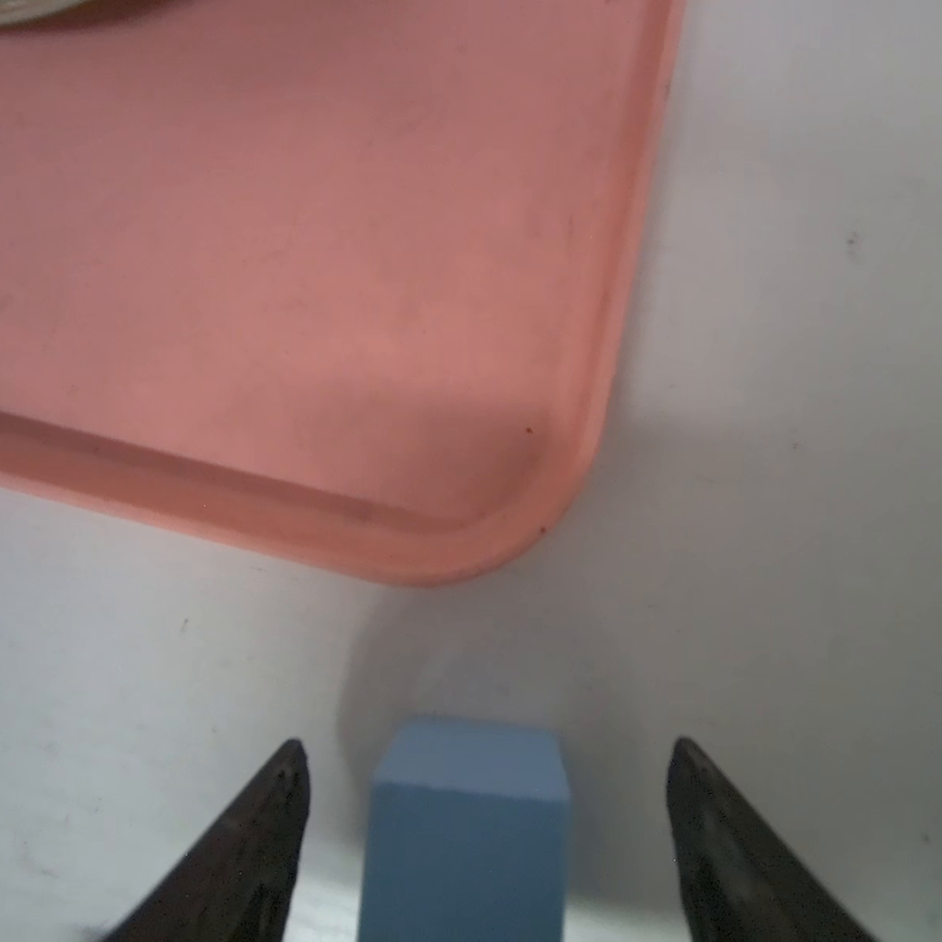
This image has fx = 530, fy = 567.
[INFO] range to the pink tray located at (228, 285) from gripper tips: 10.7 cm.
